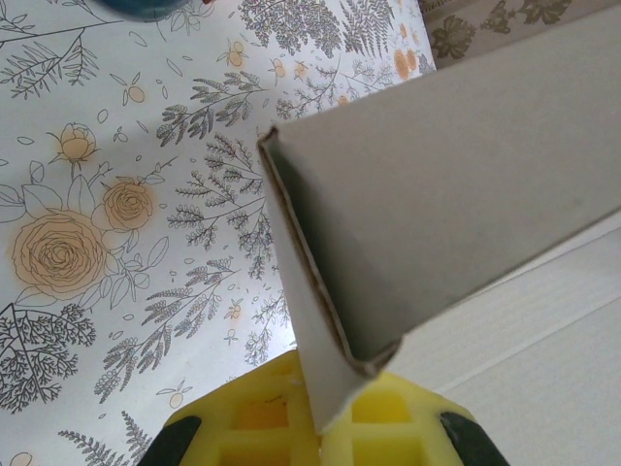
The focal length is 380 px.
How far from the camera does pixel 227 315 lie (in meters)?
0.253

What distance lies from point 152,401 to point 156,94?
0.584ft

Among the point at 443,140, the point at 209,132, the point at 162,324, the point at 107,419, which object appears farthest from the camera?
the point at 209,132

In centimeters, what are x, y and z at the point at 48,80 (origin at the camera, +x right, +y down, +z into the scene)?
(-13.0, -7.5, 18.3)

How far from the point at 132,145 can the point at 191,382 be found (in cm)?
14.4

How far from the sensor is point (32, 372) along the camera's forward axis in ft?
0.551

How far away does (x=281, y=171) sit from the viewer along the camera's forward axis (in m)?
0.061

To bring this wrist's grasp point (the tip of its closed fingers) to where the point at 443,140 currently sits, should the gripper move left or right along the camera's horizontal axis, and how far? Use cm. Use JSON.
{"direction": "right", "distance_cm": 1.9}

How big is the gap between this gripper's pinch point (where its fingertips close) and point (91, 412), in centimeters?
15.4

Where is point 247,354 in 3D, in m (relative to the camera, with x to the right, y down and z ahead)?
(-0.046, 0.084, 0.263)

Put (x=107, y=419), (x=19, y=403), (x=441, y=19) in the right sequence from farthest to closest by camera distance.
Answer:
(x=441, y=19) > (x=107, y=419) > (x=19, y=403)

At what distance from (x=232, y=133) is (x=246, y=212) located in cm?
5.7

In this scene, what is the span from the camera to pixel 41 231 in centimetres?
17.5

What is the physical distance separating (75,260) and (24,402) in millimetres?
65

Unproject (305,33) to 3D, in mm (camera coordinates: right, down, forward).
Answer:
(-8, -185, 347)

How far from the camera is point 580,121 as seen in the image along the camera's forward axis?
6.2 centimetres

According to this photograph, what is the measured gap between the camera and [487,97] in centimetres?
6.6

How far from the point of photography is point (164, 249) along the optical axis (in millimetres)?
222

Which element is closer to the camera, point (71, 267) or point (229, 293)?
point (71, 267)

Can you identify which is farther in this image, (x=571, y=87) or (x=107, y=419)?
(x=107, y=419)

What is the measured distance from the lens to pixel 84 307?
18.6 centimetres

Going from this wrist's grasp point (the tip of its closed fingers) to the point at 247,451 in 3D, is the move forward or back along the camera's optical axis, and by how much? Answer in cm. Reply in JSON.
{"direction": "back", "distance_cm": 3.4}

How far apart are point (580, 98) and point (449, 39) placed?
66.4 centimetres

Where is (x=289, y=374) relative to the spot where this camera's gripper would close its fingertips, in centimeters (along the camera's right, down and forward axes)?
(-0.7, -0.5, -1.4)

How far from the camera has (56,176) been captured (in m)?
0.182

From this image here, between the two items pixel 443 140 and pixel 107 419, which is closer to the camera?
pixel 443 140

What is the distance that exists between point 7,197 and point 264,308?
16.6 centimetres
